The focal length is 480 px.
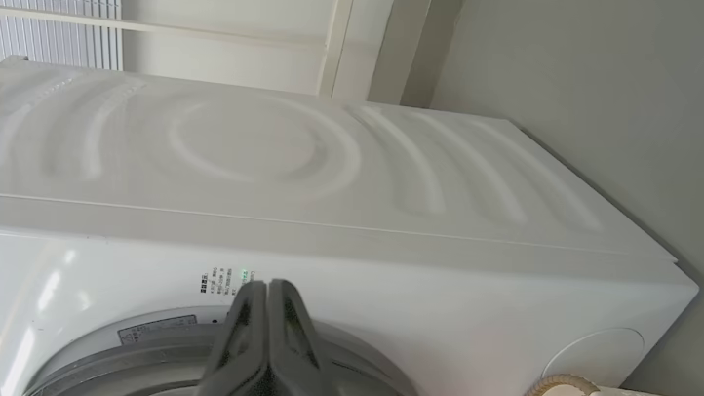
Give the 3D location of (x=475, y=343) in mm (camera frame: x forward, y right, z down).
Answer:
(493, 117, 142)

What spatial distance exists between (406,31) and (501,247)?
0.811 meters

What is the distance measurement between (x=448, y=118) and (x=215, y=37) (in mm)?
662

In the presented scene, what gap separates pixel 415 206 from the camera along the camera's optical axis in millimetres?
524

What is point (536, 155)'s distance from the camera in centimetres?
72.0

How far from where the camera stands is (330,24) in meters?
1.159

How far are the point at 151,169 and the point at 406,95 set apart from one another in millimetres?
799

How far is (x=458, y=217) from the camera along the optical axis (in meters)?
0.525

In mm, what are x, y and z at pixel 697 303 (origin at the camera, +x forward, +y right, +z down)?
(530, 332, 104)

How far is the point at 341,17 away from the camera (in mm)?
1140

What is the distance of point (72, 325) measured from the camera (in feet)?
1.326

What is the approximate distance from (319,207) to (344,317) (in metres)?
0.110

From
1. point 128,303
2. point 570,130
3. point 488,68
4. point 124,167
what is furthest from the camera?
point 488,68

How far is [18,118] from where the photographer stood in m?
0.499

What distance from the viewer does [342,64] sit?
1267 millimetres

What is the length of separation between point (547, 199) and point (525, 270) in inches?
6.63

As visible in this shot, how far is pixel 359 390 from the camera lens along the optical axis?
0.443 meters

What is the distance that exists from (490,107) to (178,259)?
723mm

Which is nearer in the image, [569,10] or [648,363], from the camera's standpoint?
[648,363]

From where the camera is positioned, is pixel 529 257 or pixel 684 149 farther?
pixel 684 149

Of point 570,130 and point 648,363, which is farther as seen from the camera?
point 570,130

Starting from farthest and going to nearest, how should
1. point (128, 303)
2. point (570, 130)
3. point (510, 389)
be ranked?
point (570, 130) > point (510, 389) > point (128, 303)

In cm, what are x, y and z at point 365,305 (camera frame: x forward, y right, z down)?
(44.5, 1.1, 9.8)
